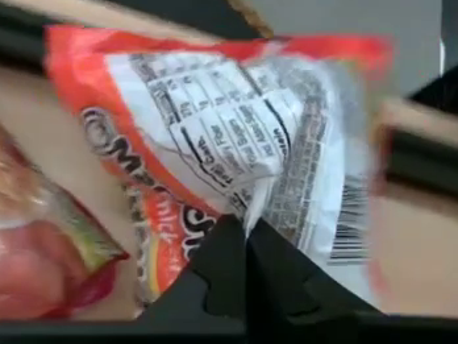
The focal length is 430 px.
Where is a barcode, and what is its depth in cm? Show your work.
Position in the image: (349, 252)
Endpoints: (347, 263), (350, 176)
Size in pixels = √((350 − 347)² + (263 − 176)²) = 87 px
True size ≈ 2.4 cm
Depth = focal length × true size ÷ size in pixels = 430 × 2.4 ÷ 87 = 11.9 cm
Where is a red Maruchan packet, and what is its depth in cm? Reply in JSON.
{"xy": [229, 128], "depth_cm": 11.2}
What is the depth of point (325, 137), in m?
0.118
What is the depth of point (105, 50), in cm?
12.3
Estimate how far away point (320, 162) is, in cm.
11.6
